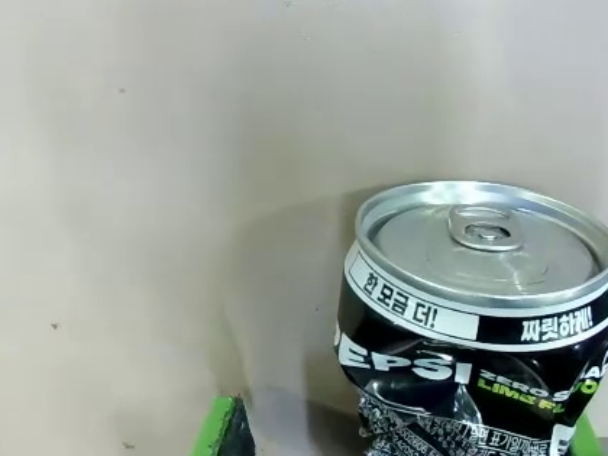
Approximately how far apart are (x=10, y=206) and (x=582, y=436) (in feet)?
0.521

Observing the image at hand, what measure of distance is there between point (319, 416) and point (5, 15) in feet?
0.479

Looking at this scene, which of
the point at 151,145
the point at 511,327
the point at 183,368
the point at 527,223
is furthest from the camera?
the point at 183,368

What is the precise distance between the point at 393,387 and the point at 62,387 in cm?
11.6

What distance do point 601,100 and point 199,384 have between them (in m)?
0.139

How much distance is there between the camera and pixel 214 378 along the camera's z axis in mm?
152

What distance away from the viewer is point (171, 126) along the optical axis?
0.400 ft

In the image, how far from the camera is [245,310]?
5.58 inches

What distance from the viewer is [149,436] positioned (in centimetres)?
16.3

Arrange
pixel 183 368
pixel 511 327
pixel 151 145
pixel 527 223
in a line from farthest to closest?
pixel 183 368 > pixel 151 145 > pixel 527 223 > pixel 511 327

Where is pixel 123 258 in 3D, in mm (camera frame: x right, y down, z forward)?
(-49, 8, 136)

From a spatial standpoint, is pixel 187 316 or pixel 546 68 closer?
pixel 546 68

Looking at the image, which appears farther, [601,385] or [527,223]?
[601,385]

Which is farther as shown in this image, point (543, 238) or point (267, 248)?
point (267, 248)

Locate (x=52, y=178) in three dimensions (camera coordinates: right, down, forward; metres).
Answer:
(-0.066, -0.014, 0.128)

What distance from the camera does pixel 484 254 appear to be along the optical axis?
0.308 ft

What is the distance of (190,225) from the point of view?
13.2cm

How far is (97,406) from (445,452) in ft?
0.375

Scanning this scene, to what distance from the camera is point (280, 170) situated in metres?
0.126

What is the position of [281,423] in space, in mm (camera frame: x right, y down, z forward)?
(-7, 62, 158)

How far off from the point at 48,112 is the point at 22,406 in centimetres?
10.7

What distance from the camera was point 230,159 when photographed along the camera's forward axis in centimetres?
12.5

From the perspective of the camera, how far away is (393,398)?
9.8 cm
